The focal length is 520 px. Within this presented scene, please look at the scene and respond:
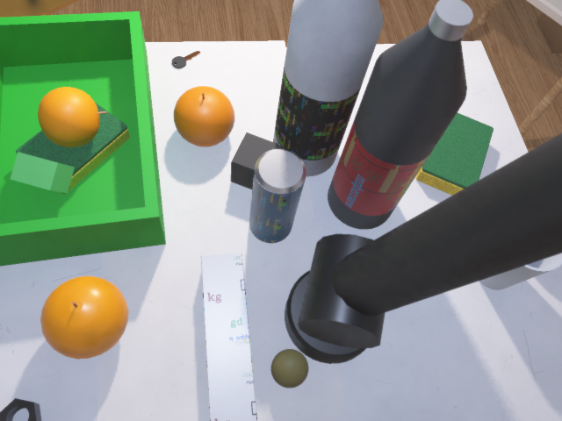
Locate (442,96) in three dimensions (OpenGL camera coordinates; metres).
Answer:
(0.137, 0.097, -0.435)

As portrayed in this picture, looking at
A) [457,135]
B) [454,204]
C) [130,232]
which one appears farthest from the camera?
[457,135]

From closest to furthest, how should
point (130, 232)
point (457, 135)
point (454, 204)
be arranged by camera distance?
point (454, 204), point (130, 232), point (457, 135)

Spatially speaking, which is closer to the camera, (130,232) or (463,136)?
(130,232)

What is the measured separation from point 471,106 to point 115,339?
58.6 cm

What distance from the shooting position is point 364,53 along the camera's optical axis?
489 millimetres

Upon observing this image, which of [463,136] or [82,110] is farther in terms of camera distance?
[463,136]

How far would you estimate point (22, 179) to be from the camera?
57.6 centimetres

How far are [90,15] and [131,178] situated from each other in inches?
8.55

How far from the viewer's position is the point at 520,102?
167.4 cm

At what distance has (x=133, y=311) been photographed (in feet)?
1.891

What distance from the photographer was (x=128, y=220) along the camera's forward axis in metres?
0.545

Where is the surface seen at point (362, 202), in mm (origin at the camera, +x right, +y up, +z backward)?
(94, 10, -592)

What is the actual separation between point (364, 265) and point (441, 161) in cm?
30.6

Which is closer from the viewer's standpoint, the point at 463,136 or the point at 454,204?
the point at 454,204

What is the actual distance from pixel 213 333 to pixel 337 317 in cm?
14.6

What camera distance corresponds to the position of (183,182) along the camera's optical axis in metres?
0.655

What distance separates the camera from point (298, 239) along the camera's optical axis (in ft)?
2.085

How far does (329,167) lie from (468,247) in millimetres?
373

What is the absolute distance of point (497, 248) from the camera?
306 mm

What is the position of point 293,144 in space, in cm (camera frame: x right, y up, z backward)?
(1.6, 8.0, -62.1)

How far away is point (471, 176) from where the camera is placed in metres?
0.668

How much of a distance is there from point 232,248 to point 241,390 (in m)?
0.173
